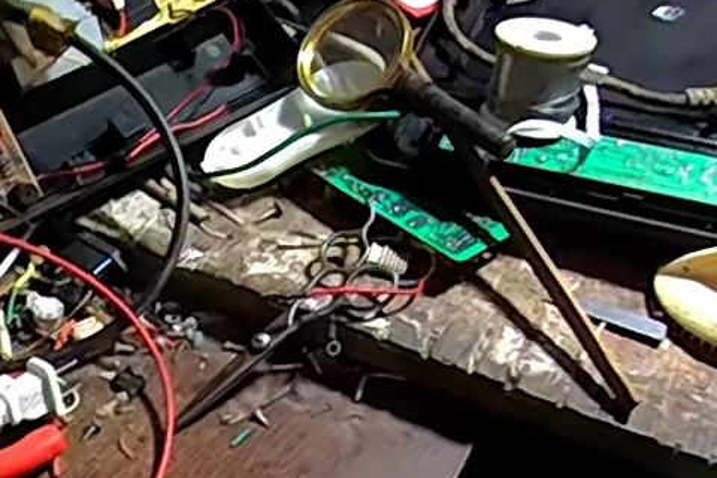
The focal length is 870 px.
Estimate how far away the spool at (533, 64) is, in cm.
48.0
